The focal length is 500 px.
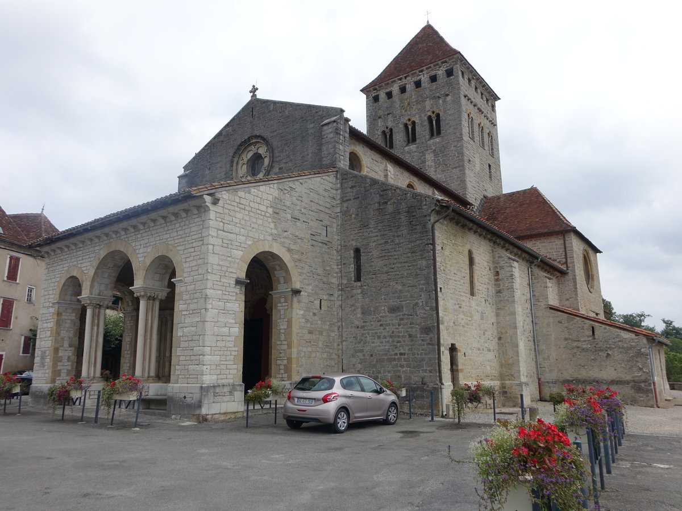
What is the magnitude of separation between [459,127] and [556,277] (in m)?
10.5

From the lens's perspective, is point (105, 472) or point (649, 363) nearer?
point (105, 472)

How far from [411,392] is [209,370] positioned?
588cm

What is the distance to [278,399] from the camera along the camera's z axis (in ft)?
47.4

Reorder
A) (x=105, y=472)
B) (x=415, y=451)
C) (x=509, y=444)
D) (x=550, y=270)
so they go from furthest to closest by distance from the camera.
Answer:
(x=550, y=270), (x=415, y=451), (x=105, y=472), (x=509, y=444)

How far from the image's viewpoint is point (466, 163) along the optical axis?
29766 millimetres

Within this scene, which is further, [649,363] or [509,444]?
[649,363]

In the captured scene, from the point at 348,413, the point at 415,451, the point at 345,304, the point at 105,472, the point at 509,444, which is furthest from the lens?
the point at 345,304

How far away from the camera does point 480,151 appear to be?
106ft

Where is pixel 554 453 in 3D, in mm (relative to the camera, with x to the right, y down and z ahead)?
(1602, 1491, 3723)

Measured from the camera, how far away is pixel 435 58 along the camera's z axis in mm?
31562

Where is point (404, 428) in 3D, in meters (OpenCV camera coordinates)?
(1.49, 4.03, 11.56)

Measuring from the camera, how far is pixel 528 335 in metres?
20.9

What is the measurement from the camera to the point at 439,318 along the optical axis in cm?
1456

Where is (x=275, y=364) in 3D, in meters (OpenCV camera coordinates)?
(-1.96, 3.27, 14.82)

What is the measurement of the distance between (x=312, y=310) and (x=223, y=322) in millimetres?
3517

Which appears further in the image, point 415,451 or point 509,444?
point 415,451

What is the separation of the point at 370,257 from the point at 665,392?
15.5 m

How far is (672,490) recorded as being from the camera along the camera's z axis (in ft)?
20.4

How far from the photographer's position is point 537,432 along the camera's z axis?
3842 millimetres

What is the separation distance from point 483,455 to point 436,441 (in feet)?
19.8

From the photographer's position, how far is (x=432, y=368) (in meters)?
14.2

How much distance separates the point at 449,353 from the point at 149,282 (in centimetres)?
923
